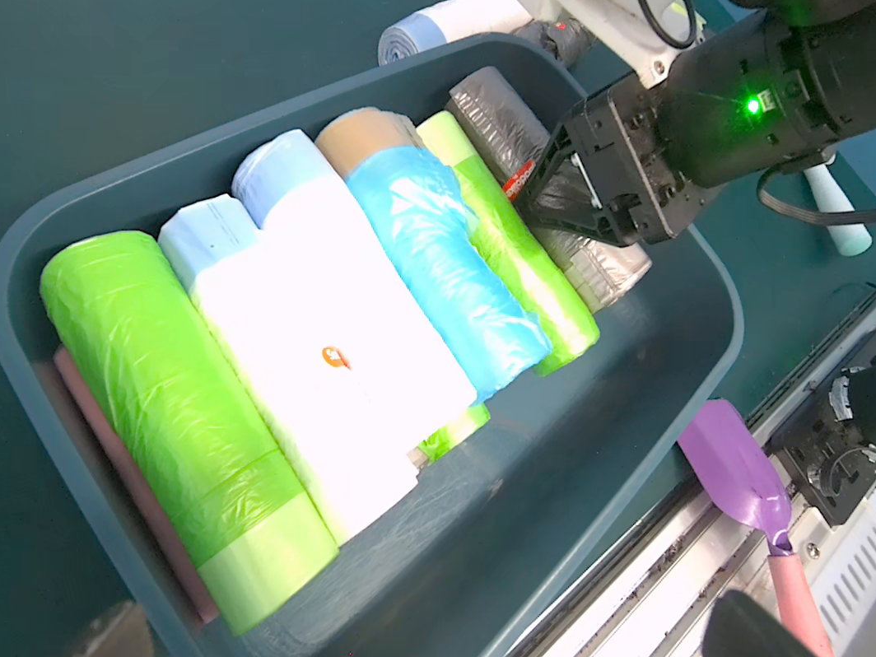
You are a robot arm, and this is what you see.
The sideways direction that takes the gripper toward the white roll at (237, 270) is left.
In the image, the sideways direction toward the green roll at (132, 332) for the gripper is left.
